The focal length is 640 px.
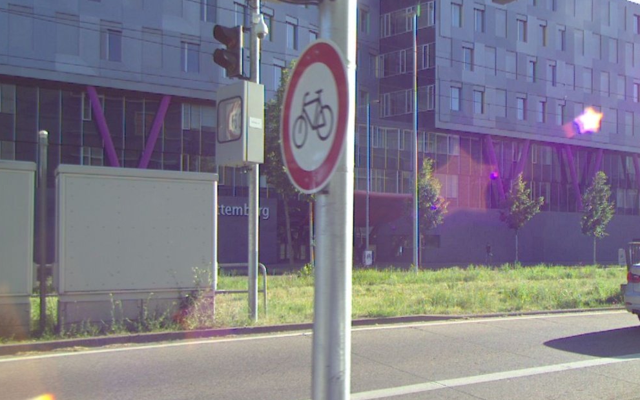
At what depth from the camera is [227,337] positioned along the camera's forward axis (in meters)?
8.57

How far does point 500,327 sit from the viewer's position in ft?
32.6

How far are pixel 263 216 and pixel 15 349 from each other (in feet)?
137

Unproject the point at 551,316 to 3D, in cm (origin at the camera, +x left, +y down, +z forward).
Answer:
(-424, 204, 1121)

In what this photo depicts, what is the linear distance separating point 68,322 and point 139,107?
4013 cm

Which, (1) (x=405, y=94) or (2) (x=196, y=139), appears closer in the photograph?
(1) (x=405, y=94)

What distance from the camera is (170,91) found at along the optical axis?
4699 centimetres

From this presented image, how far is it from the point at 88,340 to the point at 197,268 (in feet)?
6.29

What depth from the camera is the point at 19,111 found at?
4394cm

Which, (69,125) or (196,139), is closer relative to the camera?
(69,125)

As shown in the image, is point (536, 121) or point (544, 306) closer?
point (544, 306)

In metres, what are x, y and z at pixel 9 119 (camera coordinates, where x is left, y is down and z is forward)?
(20.08, -4.94, 43.43)

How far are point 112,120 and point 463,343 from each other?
4171 cm

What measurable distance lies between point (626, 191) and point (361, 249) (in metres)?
45.0

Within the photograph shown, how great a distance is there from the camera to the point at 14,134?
43568mm

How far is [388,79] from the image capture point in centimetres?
249

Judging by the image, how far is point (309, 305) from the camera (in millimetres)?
12181

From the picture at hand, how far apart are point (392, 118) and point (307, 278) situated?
18276 millimetres

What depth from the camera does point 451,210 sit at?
57712 mm

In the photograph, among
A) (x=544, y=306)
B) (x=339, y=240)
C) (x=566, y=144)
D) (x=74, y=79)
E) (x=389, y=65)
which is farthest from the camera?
(x=566, y=144)

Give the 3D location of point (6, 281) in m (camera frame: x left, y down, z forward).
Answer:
(4.00, 1.02, 8.47)

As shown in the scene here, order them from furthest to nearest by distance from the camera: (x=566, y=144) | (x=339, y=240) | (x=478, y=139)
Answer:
(x=566, y=144), (x=478, y=139), (x=339, y=240)

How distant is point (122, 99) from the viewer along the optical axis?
46589 millimetres
